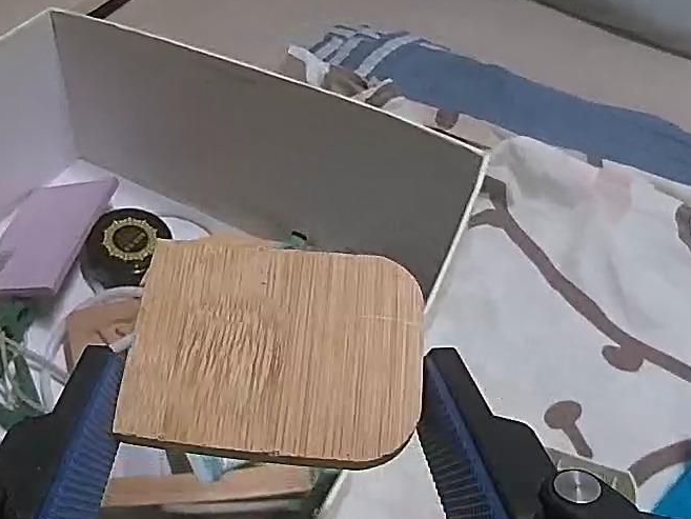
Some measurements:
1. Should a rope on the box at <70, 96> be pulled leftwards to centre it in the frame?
no
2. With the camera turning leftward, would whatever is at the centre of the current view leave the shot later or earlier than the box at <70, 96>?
earlier
